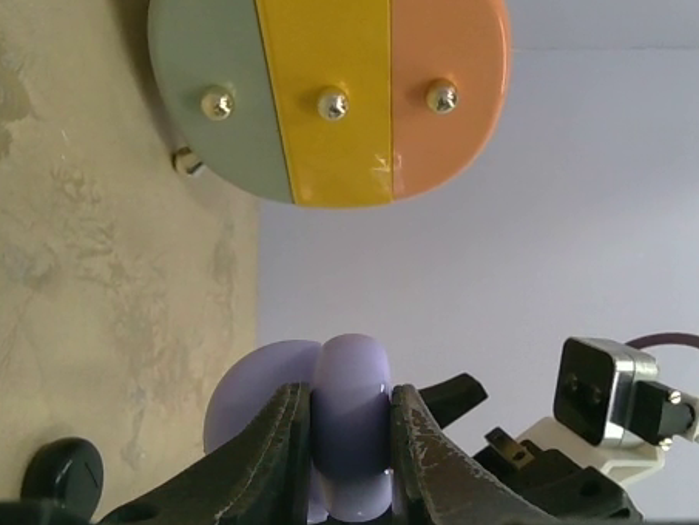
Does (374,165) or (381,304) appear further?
(381,304)

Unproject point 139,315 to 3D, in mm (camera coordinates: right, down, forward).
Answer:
(-146, 38, 426)

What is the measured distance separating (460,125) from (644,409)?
0.254 m

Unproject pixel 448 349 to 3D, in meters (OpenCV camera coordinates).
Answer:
(0.131, 0.116, 0.785)

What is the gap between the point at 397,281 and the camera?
796 millimetres

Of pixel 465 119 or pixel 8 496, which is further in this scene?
pixel 465 119

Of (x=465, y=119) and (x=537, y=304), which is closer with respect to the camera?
(x=465, y=119)

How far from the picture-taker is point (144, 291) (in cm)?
43.3

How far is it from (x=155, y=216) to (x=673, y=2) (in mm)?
665

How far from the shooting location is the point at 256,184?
0.481 meters

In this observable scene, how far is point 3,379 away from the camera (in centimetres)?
27.9

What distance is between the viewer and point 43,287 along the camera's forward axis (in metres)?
0.313

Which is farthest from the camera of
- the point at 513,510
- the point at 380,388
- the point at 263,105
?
the point at 263,105

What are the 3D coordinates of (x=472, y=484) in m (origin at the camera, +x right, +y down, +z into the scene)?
(0.018, 0.032, 0.084)

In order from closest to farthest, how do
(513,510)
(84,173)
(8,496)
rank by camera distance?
(513,510), (8,496), (84,173)

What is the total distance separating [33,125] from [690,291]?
80.7 cm

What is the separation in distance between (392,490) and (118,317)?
0.307m

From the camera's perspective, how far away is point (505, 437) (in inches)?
10.61

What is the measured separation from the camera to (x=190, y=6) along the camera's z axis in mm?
372

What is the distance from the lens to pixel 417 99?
1.357ft

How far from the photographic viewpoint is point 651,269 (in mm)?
805

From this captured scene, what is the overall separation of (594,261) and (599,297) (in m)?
0.049

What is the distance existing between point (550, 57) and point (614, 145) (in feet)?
0.503
